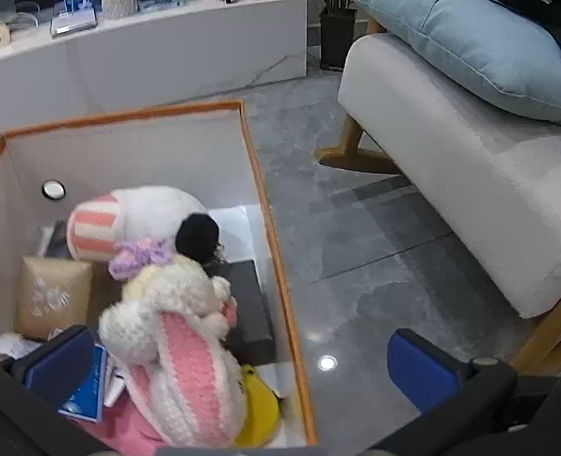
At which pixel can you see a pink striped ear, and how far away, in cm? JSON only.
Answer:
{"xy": [94, 229], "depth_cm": 31.0}

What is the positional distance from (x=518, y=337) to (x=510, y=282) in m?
0.347

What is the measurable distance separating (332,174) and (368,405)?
2.013 ft

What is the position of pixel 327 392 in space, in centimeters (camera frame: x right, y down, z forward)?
(8.1, 27.5, 72.8)

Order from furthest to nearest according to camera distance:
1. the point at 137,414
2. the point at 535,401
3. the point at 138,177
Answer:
1. the point at 138,177
2. the point at 137,414
3. the point at 535,401

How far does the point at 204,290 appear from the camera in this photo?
23.0cm

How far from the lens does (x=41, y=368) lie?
0.090m

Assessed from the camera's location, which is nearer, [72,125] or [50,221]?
[72,125]

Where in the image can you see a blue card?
[86,392]

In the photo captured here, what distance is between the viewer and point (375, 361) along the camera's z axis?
2.522 feet

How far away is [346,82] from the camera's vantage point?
0.844 meters

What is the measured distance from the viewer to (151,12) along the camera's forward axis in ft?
4.136

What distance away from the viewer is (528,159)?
0.503m

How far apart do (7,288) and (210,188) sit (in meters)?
0.200

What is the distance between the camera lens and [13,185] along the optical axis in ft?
1.140

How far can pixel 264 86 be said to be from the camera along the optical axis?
59.79 inches

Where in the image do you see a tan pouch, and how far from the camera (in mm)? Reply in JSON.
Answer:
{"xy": [52, 294], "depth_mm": 280}

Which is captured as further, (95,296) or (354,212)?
(354,212)

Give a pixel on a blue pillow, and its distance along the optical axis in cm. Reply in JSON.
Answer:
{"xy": [470, 50], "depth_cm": 49.8}

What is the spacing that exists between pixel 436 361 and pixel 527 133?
1.760ft

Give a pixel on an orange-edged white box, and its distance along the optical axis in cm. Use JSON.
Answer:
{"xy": [123, 117], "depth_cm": 34.8}

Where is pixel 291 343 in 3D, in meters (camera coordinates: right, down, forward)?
(0.005, 0.051, 0.198)
